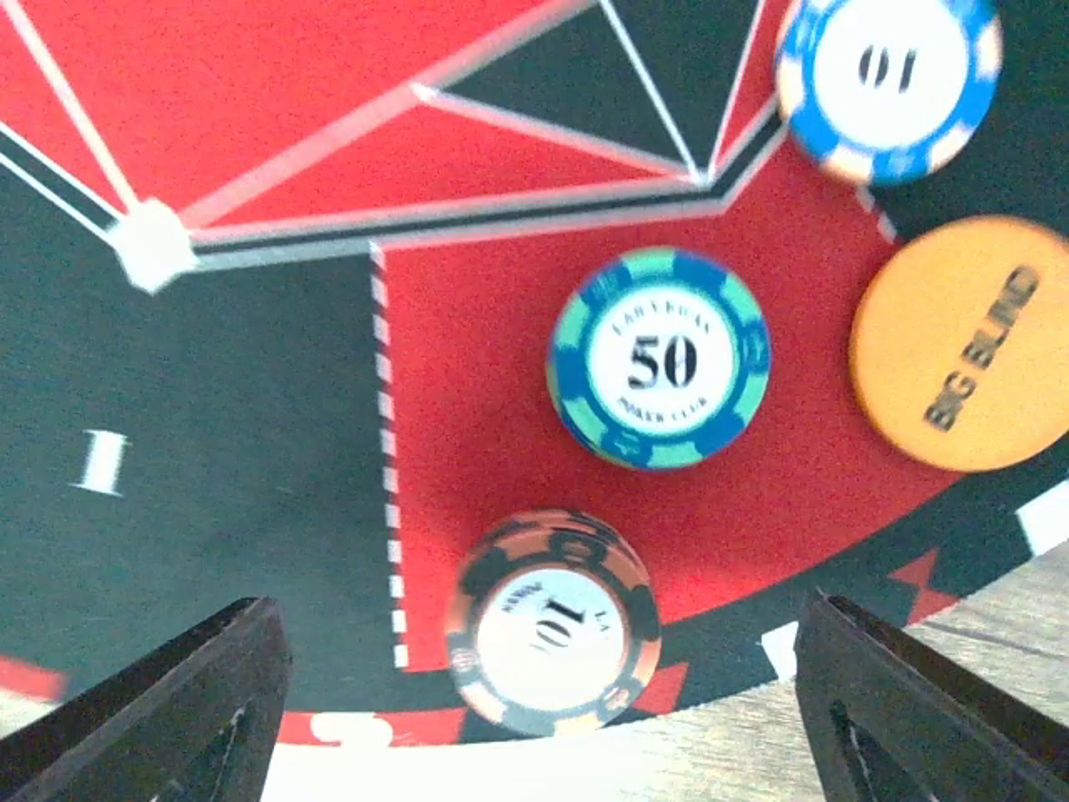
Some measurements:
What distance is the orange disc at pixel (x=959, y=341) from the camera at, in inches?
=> 5.0 inches.
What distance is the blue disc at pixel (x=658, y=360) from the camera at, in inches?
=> 4.7 inches.
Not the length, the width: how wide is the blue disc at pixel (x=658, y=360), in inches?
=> Probably around 1.6 inches.
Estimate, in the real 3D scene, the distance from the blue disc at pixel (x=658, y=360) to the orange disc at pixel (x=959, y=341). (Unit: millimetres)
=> Somewhere around 61 millimetres.
